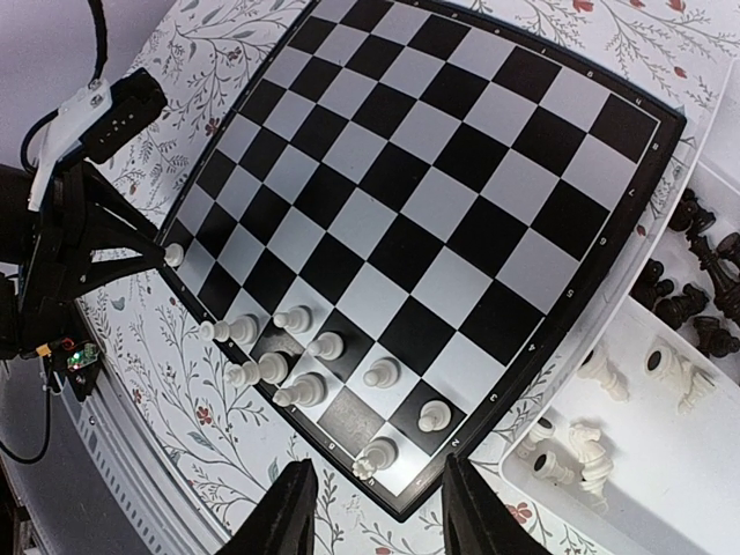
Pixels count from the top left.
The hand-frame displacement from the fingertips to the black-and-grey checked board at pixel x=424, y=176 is 29 mm right, 46 mm up and 153 mm forward.
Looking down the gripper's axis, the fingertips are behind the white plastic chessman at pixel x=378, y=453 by 75 mm.
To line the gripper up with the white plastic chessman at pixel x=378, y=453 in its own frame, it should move 3 mm right and 83 mm down.
